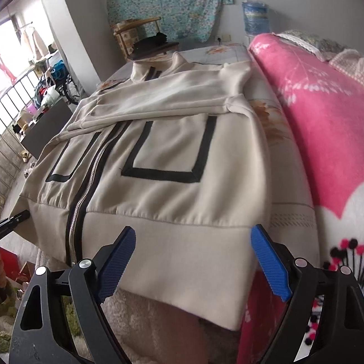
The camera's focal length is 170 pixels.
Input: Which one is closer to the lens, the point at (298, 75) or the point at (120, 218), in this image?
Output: point at (120, 218)
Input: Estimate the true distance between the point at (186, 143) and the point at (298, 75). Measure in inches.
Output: 11.5
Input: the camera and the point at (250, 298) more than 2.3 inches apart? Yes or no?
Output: Yes.
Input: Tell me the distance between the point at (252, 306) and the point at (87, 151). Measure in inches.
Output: 13.7
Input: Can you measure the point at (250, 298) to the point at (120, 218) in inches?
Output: 6.3
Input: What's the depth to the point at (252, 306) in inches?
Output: 4.3
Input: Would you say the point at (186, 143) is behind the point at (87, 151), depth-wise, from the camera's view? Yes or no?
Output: No.
